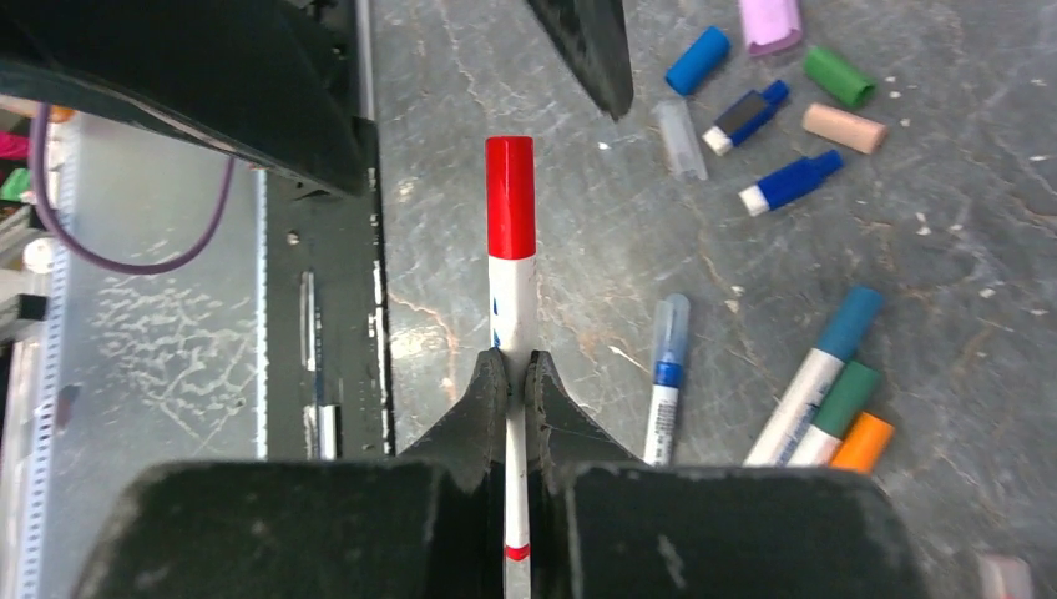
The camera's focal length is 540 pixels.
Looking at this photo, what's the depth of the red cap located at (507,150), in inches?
5.2 inches
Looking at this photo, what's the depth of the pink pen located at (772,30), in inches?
9.5 inches
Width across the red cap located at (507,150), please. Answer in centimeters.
1.2 centimeters
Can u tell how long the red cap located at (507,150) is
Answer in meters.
0.030 meters
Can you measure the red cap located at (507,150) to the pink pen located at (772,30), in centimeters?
17.9 centimeters
